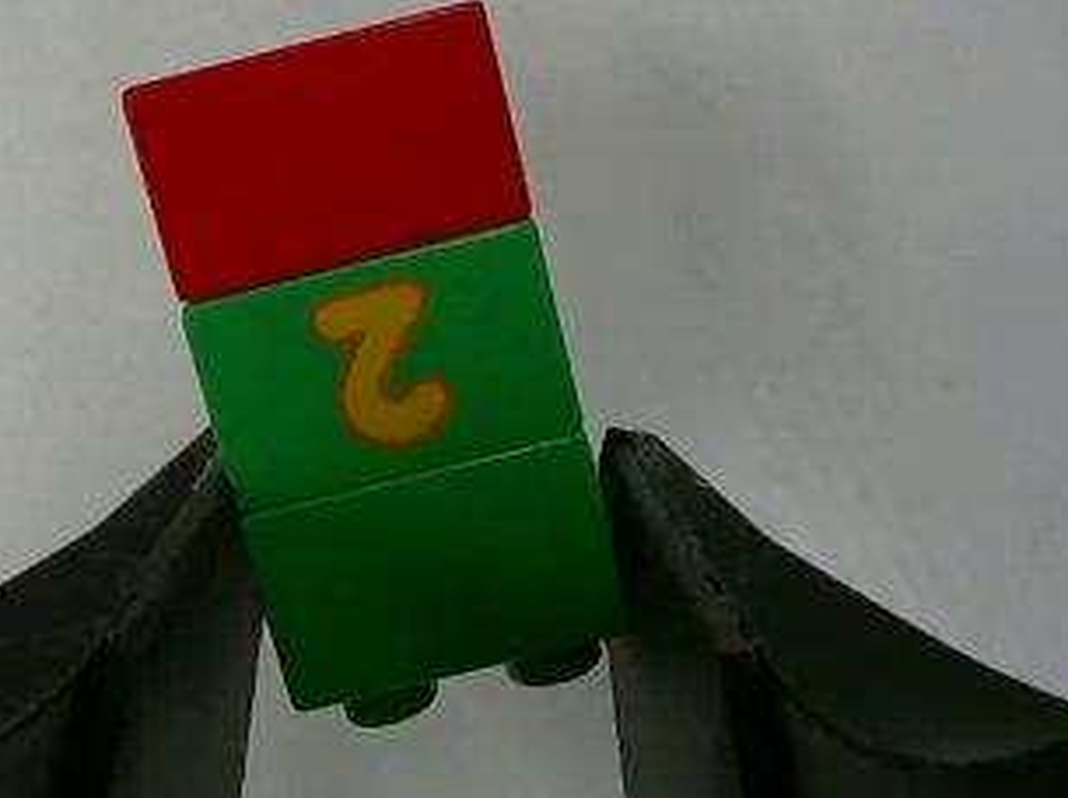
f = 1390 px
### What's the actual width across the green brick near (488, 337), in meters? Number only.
0.019

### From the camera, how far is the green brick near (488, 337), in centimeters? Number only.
12.0

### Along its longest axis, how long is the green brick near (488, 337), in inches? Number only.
1.2

